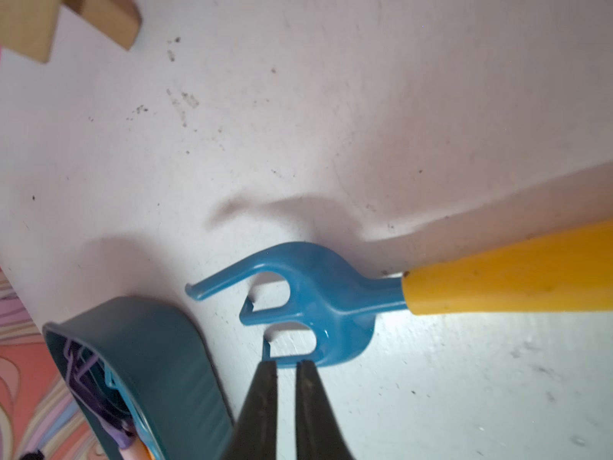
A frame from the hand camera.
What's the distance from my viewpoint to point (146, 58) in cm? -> About 14.5 cm
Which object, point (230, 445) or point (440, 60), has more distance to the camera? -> Point (440, 60)
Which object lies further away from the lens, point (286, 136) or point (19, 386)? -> Point (19, 386)
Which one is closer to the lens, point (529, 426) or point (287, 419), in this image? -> Point (529, 426)
